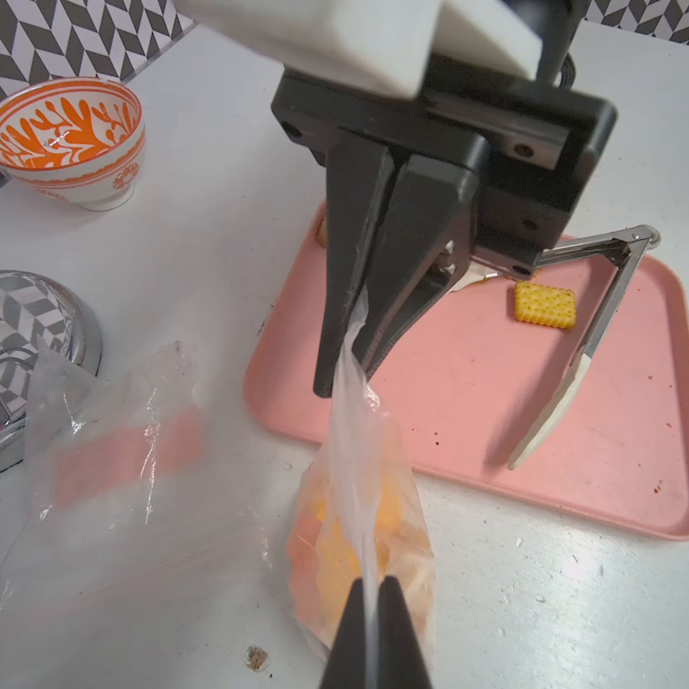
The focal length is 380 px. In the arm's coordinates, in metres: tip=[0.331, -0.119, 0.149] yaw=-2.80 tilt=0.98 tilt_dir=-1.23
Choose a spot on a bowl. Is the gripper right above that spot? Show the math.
Bowl: at (65, 149)
Where the gripper would land: (353, 589)
Gap right in the image ~ -0.254 m
Gap up in the image ~ 0.325 m
Image right, in the arm's axes = (cos(yaw), sin(yaw)) = (cos(-2.80), sin(-2.80)) = (-0.942, -0.335)
Image up, in the arm's axes = (-sin(yaw), cos(yaw)) = (0.335, -0.942)
Move = gap right * image right + gap up * image up = -0.254 * (-0.942, -0.335) + 0.325 * (0.335, -0.942) = (0.348, -0.221) m
New position = tip + move = (0.331, -0.119) + (0.348, -0.221) = (0.679, -0.340) m
Length of the move = sqrt(0.348**2 + (-0.221)**2) = 0.412 m
Lined up (within 0.02 m)? 0.412 >= 0.02, so no
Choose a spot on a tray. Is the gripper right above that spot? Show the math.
Tray: at (553, 446)
Where the gripper would land: (353, 589)
Gap right in the image ~ 0.132 m
Gap up in the image ~ 0.076 m
Image right, in the arm's axes = (cos(yaw), sin(yaw)) = (cos(-2.80), sin(-2.80)) = (-0.942, -0.335)
Image up, in the arm's axes = (-sin(yaw), cos(yaw)) = (0.335, -0.942)
Move = gap right * image right + gap up * image up = 0.132 * (-0.942, -0.335) + 0.076 * (0.335, -0.942) = (-0.099, -0.116) m
New position = tip + move = (0.331, -0.119) + (-0.099, -0.116) = (0.232, -0.235) m
Length of the move = sqrt((-0.099)**2 + (-0.116)**2) = 0.153 m
Lined up (within 0.02 m)? 0.153 >= 0.02, so no
